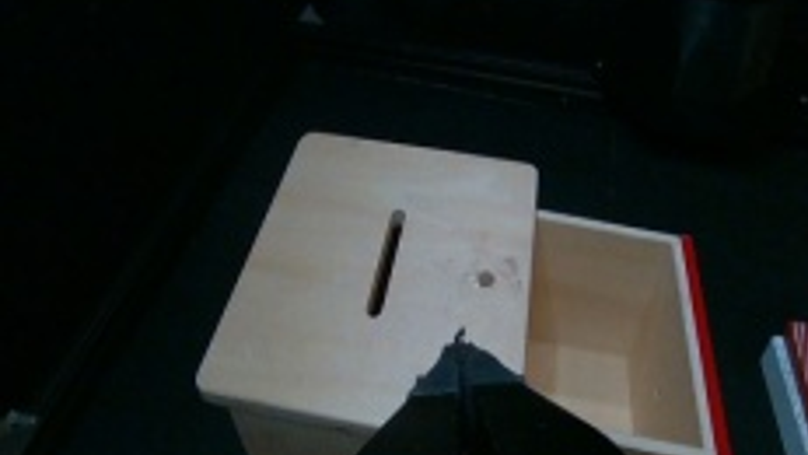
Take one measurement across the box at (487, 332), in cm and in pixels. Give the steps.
Physical span ≈ 25.5 cm
Edges: (215, 332), (704, 332)
Span in pixels = 704 - 215 = 489 px
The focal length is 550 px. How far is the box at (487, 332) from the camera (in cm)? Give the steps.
Depth = focal length * physical span / span in pixels = 550 * 25.5 / 489 = 28.7 cm
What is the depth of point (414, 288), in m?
0.288
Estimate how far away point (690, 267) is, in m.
0.314
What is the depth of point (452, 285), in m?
0.289
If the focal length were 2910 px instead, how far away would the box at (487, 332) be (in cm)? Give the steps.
Depth = focal length * physical span / span in pixels = 2910 * 25.5 / 489 = 151.7 cm
